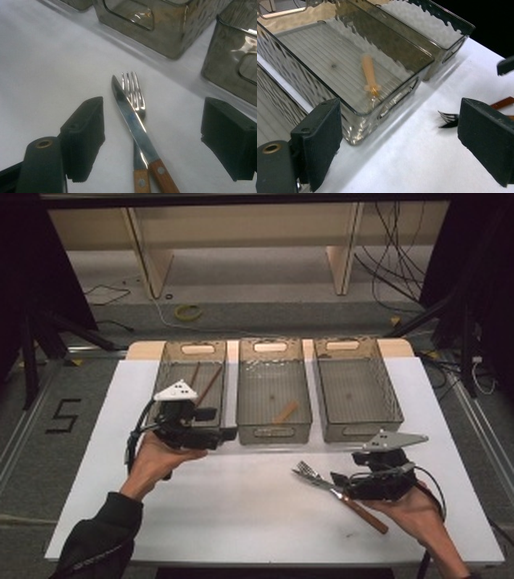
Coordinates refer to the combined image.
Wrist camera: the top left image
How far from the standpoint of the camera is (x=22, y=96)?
227mm

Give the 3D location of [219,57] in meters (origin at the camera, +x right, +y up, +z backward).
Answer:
(0.088, 0.038, -0.163)

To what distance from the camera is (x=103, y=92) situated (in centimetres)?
21.4

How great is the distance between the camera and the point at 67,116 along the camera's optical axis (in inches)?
8.01

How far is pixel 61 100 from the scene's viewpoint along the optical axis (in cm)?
21.5

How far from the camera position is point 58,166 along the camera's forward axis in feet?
0.182

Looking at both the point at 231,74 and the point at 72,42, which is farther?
the point at 72,42

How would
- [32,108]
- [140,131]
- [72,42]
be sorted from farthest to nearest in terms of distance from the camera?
[72,42] > [32,108] > [140,131]

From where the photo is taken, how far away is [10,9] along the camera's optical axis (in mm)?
333

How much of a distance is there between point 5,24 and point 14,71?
11.9cm

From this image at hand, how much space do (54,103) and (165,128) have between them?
134 mm

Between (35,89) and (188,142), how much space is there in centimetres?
19.7

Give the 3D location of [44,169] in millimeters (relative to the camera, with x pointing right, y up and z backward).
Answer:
(-26, -22, -54)

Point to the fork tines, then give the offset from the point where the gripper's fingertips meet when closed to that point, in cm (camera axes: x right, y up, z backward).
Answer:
(132, 87), offset (-0.9, 1.8, -9.7)

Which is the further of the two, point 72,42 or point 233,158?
point 72,42

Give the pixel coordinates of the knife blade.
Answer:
(132, 116)

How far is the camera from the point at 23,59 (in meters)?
0.262

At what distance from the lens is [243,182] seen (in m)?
0.144

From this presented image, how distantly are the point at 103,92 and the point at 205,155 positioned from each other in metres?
0.131
